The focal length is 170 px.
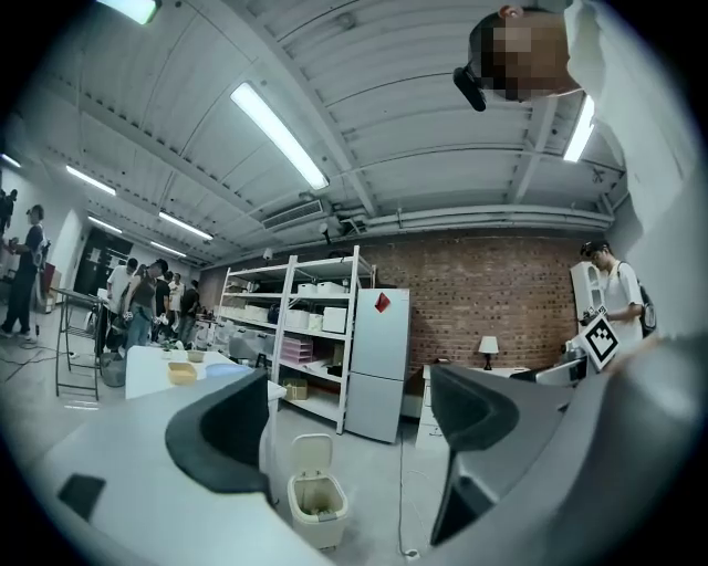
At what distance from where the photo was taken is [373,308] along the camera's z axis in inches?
64.43

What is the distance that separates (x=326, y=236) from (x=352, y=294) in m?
1.091

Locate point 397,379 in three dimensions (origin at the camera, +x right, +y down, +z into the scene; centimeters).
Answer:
(41.1, 87.2, 136.0)

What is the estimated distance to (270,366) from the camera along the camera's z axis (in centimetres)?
197.0

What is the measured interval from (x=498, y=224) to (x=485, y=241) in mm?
314

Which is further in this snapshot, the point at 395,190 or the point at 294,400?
the point at 395,190

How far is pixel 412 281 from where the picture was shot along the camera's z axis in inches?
85.67

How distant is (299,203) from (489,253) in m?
2.901

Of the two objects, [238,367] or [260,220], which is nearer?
[238,367]

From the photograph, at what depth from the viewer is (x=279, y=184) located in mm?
2071

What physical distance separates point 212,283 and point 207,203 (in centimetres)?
341.9

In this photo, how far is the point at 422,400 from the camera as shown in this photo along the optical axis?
5.470 ft

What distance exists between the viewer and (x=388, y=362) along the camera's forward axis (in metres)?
1.436

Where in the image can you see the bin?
(316, 504)

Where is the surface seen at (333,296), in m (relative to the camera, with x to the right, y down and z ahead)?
(-0.204, 0.147, 1.812)

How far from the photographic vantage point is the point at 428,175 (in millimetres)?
1741

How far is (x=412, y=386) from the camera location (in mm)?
1791

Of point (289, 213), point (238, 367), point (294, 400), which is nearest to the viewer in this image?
point (238, 367)
